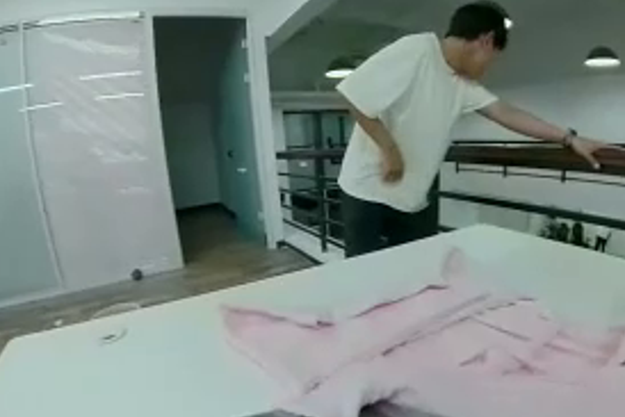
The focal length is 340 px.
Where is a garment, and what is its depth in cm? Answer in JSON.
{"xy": [370, 226], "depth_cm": 133.1}
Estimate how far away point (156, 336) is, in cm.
47.3
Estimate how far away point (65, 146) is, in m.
2.32
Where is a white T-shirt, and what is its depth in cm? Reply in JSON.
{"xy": [407, 87], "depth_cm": 106.9}
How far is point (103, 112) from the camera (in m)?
2.43
